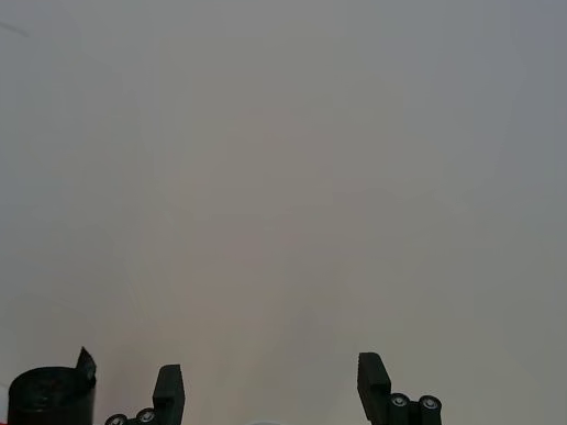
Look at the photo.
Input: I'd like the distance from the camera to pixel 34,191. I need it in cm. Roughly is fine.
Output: 36 centimeters
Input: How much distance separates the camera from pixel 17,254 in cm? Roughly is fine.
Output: 38 centimeters
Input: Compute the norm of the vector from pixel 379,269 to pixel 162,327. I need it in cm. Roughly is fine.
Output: 19 centimeters
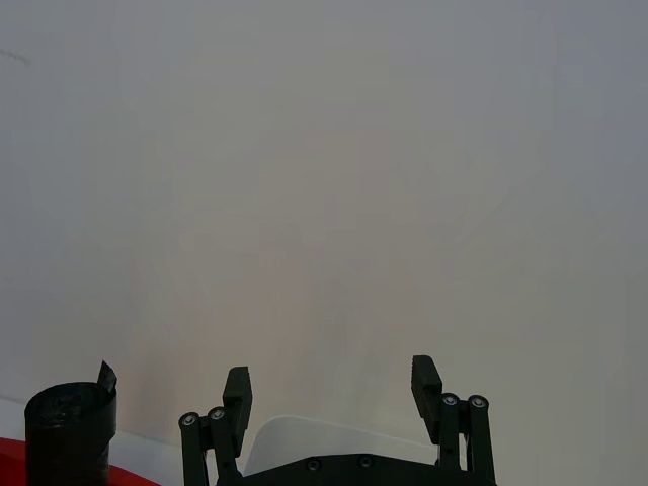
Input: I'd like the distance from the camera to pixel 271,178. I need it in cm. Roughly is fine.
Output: 31 centimeters
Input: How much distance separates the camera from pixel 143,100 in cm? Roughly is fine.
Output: 30 centimeters
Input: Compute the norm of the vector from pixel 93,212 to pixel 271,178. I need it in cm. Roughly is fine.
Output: 16 centimeters
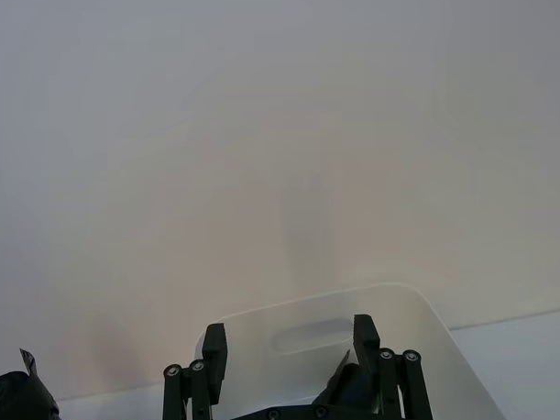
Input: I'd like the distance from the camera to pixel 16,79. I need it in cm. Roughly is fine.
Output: 25 centimeters
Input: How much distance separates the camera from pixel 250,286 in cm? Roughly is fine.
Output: 35 centimeters
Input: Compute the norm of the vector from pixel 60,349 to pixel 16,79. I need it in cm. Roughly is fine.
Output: 27 centimeters
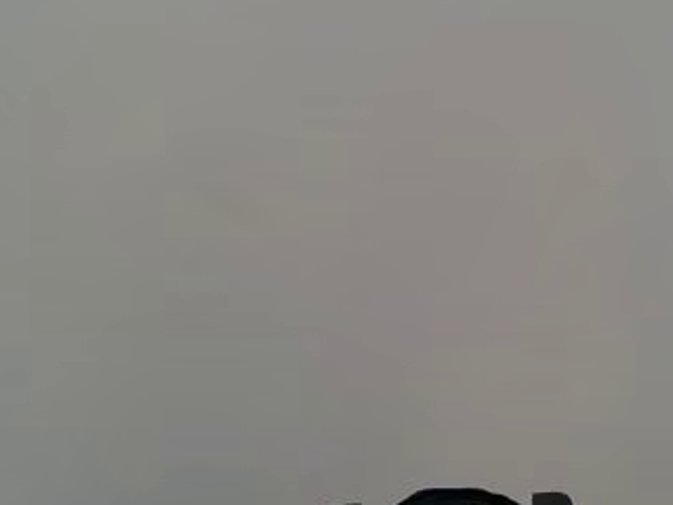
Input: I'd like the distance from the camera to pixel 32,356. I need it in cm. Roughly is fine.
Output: 55 centimeters
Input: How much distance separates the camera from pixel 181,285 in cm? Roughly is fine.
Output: 50 centimeters
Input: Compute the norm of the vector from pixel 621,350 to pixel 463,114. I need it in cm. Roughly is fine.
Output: 14 centimeters
